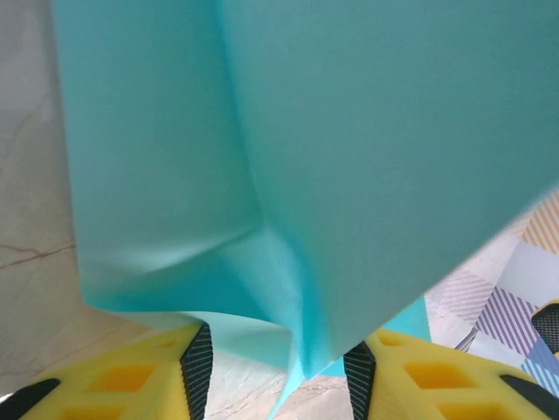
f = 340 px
Query: How far does the surface at (17,220) lie from the point of view of this shot?
Result: About 6.0 centimetres.
Query: Looking at this photo, what's the depth of the surface at (147,266)?
Result: The surface at (147,266) sits about 8.0 centimetres away.
Query: More than 4.4 centimetres between the camera and the surface at (116,355)? True or false?
Result: True
Query: depth of the surface at (194,323)
Result: Its depth is about 9.5 centimetres.
Query: How far into the scene is the surface at (96,83), counting from the camera?
Result: 6.0 centimetres or so.
Query: How much distance separates the camera from the surface at (141,221)?
Result: Its depth is about 7.6 centimetres.
